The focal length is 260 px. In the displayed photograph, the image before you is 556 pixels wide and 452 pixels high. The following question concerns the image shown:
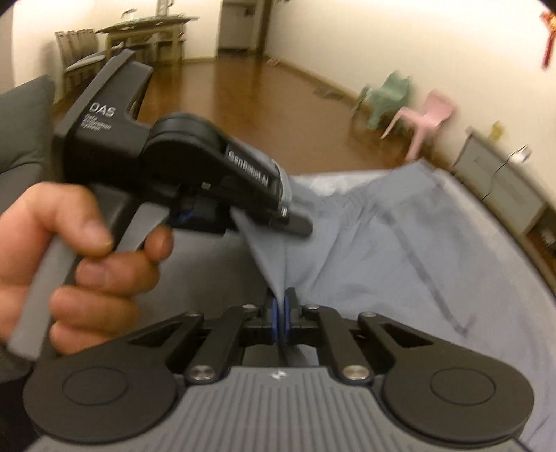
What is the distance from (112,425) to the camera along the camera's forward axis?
40 millimetres

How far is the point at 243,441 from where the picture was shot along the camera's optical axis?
0.143ft

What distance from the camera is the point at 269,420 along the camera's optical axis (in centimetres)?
5.0

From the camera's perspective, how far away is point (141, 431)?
0.041m

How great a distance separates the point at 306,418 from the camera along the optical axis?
1.97 inches

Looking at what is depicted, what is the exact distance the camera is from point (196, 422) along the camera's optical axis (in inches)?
1.87

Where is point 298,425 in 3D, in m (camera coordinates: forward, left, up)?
(0.048, -0.005, -0.039)

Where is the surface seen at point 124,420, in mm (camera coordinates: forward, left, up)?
(43, 34, -39)

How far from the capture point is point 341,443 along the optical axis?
44mm

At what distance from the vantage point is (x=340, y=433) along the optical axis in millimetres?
45

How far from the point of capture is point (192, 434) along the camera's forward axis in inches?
1.74

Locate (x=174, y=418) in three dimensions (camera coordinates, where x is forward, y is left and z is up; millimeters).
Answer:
(48, 23, -40)
